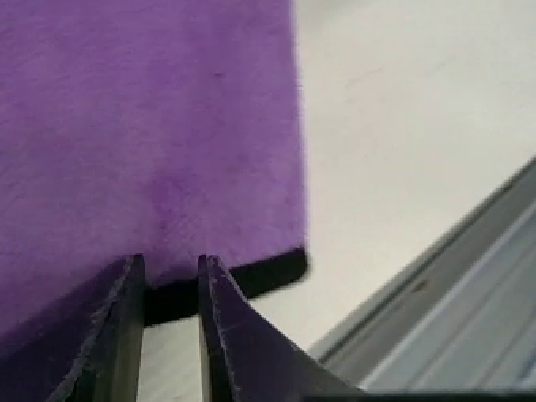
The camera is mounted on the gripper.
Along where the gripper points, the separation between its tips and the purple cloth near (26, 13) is 0.034 meters.
